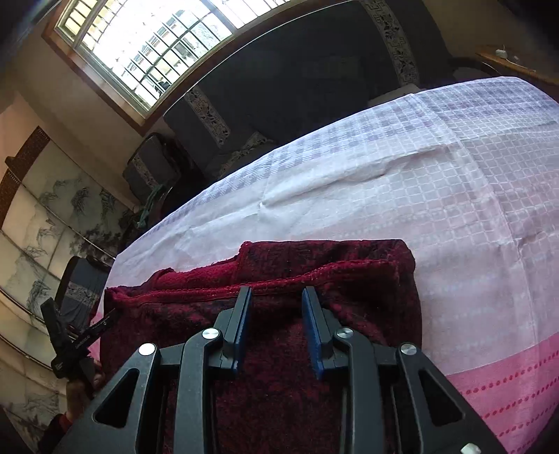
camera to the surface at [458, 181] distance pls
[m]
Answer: 0.137 m.
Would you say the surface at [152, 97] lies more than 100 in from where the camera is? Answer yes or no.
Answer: No.
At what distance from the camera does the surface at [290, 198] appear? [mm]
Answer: 244 mm.
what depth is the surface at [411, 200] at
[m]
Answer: 0.159 m.
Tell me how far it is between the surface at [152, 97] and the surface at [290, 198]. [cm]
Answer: 173.4 cm.
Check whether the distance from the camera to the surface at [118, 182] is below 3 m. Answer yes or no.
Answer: Yes.
